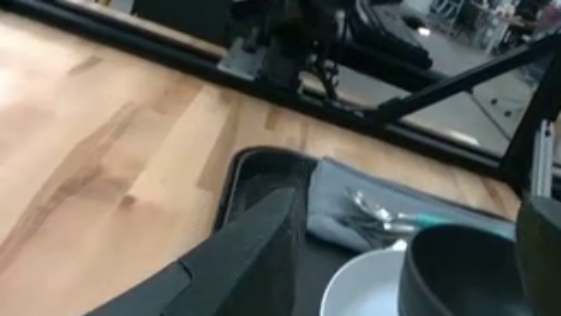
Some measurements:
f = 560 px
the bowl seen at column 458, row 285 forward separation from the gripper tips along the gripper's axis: 250 millimetres
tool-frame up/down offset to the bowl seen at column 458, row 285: 204 millimetres down
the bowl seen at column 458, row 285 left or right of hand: Right
